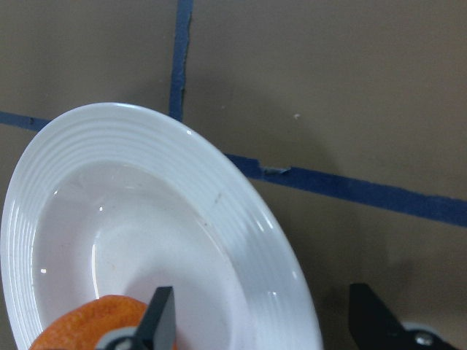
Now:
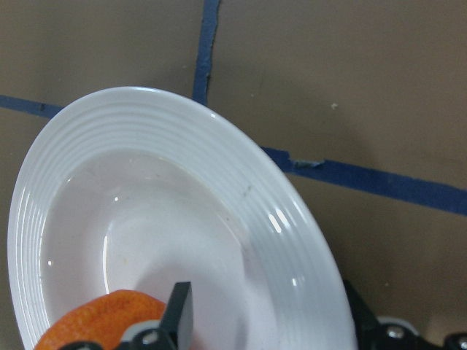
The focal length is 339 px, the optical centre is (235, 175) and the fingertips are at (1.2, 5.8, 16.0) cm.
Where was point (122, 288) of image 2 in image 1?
[110, 293]
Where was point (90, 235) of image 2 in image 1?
[79, 243]
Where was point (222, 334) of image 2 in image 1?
[207, 334]
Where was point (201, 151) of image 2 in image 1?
[175, 162]
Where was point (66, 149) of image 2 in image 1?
[52, 162]
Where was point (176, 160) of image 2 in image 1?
[154, 171]
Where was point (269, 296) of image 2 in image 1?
[244, 296]
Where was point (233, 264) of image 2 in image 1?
[213, 266]
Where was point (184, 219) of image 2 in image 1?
[166, 225]
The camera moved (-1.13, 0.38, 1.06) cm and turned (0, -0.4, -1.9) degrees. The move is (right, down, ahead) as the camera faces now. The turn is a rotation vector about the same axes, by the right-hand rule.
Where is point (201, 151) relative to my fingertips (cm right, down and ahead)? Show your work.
Match in image 1: (175, 162)
Lens distortion: small
With the camera's turn undone = (175, 162) rotated by (0, 0.4, 1.9) degrees = (178, 160)
Parallax in x = 178 - 201 = -23 px
Pixels from centre = 178 - 235 = -57 px
Depth = (focal length * move right - pixels from centre * move ahead) / parallax = (339 * (-1.13) - (-57) * 1.06) / (-23) = (-383.07 - (-60.42)) / (-23) = -322.65 / (-23) = 14.0 cm
Right of the camera = (x - centre x) * depth / focal length = (201 - 235) * 14.0 / 339 = -1.4 cm
Down from the camera = (y - centre y) * depth / focal length = (151 - 175) * 14.0 / 339 = -1.0 cm
Offset = (right, down, depth) - fingertips = (-1.4, -1.0, 14.0) - (1.2, 5.8, 16.0) = (-2.6, -6.8, -2.0) cm
Would the fingertips close on that exact spot? no
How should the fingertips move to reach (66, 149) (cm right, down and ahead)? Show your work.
Match in image 1: (52, 162)
Lens distortion: small
With the camera's turn undone = (52, 162) rotated by (0, 0.4, 1.9) degrees = (56, 156)
Parallax in x = 56 - 66 = -10 px
Pixels from centre = 56 - 235 = -179 px
Depth = (focal length * move right - pixels from centre * move ahead) / parallax = (339 * (-1.13) - (-179) * 1.06) / (-10) = (-383.07 - (-189.74)) / (-10) = -193.33 / (-10) = 19.3 cm
Right of the camera = (x - centre x) * depth / focal length = (66 - 235) * 19.3 / 339 = -9.6 cm
Down from the camera = (y - centre y) * depth / focal length = (149 - 175) * 19.3 / 339 = -1.5 cm
Offset = (right, down, depth) - fingertips = (-9.6, -1.5, 19.3) - (1.2, 5.8, 16.0) = (-10.8, -7.3, 3.3) cm
Would the fingertips close on that exact spot? no
